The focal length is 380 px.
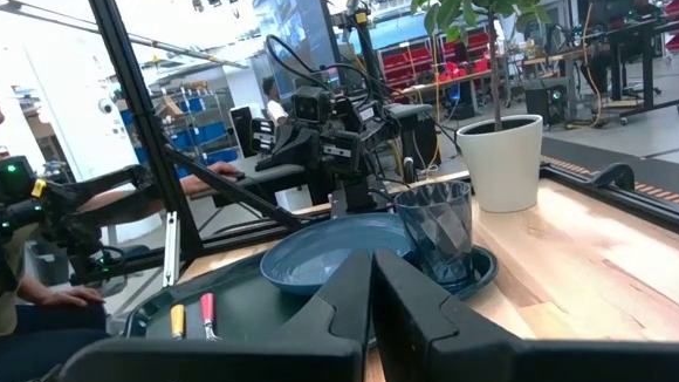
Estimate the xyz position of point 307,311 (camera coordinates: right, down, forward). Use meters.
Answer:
(-0.006, 0.022, 0.068)

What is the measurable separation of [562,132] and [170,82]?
480.1 centimetres

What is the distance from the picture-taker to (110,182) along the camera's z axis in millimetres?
719

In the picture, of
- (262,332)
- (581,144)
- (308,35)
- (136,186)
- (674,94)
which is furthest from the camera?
(674,94)

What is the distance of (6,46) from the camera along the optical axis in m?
3.135

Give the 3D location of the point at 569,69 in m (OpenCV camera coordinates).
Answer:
(2.833, -1.491, 4.711)

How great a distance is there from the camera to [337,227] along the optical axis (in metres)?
0.652

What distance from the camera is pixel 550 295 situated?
0.382 m

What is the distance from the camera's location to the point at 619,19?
4.436 meters

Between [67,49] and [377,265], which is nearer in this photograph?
[377,265]

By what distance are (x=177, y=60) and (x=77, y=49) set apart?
125.4cm

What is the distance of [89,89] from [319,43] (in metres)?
3.434

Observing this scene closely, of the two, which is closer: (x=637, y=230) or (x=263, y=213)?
(x=637, y=230)

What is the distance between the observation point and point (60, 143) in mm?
3409

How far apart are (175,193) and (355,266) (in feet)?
2.438

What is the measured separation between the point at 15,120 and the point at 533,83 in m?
5.574

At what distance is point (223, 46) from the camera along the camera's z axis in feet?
16.284

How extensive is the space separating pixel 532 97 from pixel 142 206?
17.029 feet

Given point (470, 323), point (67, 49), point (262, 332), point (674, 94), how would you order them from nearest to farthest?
1. point (470, 323)
2. point (262, 332)
3. point (67, 49)
4. point (674, 94)

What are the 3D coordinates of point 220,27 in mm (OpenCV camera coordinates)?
(-1547, -2123, 4931)

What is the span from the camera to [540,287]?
40.0cm

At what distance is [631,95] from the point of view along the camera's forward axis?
4.597 metres

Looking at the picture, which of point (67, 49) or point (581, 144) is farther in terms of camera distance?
point (581, 144)
